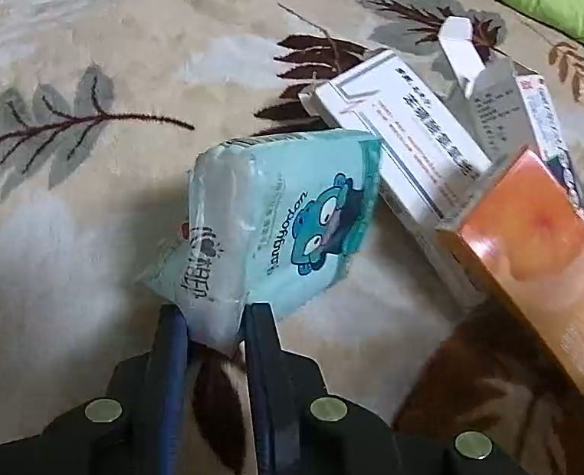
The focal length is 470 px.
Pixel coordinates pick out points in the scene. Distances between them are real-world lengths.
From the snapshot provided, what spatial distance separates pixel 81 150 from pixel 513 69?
7.40 inches

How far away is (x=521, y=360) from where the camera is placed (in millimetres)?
182

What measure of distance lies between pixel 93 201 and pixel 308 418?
11.5 centimetres

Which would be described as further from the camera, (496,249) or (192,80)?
(192,80)

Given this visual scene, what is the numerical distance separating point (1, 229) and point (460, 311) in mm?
179

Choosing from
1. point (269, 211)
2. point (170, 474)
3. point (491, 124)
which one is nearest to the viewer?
point (170, 474)

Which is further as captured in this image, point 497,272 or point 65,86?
point 65,86

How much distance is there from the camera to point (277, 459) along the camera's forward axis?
0.075m

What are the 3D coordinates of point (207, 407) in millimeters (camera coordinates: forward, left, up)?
(134, 24, -52)

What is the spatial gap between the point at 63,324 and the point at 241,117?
0.116 meters

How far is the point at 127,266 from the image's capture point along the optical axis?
0.489ft

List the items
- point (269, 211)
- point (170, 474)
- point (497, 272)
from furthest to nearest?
point (497, 272), point (269, 211), point (170, 474)

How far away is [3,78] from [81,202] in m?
0.082

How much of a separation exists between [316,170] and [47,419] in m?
0.104

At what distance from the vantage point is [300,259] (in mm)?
135

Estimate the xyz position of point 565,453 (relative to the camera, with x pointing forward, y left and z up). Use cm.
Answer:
(16.0, -11.9, -9.2)

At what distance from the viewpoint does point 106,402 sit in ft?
0.269

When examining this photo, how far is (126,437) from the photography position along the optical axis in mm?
77

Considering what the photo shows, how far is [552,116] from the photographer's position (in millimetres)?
198

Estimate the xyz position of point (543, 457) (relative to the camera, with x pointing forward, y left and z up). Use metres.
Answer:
(0.157, -0.105, -0.090)

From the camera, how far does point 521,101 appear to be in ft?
0.605

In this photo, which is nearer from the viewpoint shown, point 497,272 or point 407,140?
point 497,272

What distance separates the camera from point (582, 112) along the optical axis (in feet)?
1.056
